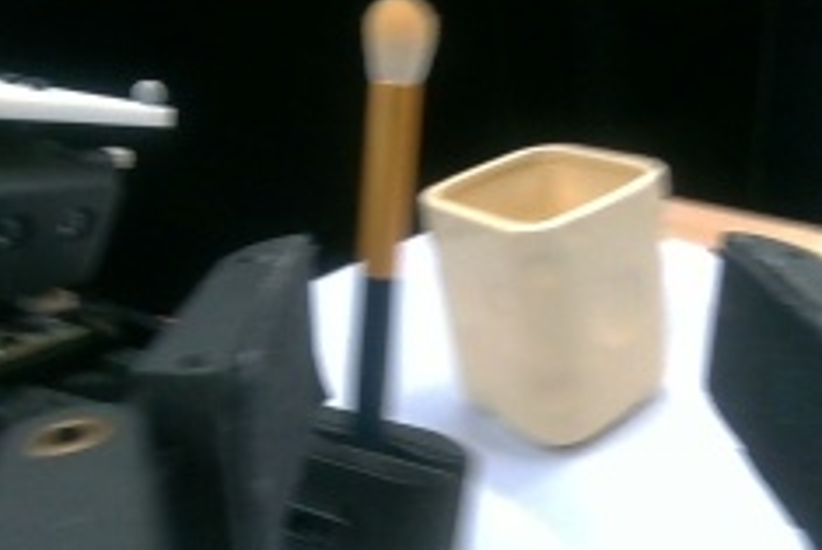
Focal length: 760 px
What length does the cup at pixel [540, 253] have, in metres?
~0.14 metres

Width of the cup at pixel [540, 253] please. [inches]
~4 inches

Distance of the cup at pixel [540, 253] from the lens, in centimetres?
~29 centimetres

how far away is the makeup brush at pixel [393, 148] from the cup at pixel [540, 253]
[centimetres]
~15 centimetres

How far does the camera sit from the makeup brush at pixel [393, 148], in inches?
~6 inches

